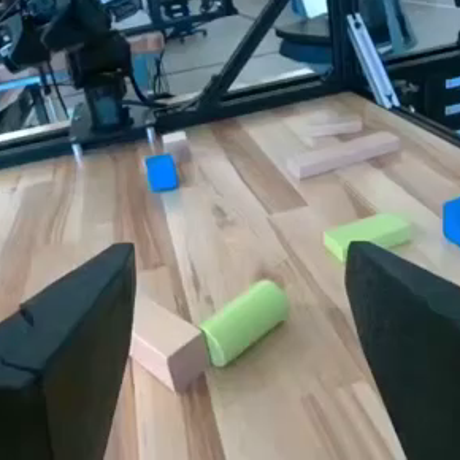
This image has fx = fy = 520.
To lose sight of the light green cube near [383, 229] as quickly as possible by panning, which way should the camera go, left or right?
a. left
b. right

a

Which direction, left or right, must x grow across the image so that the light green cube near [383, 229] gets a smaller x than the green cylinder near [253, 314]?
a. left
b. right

a

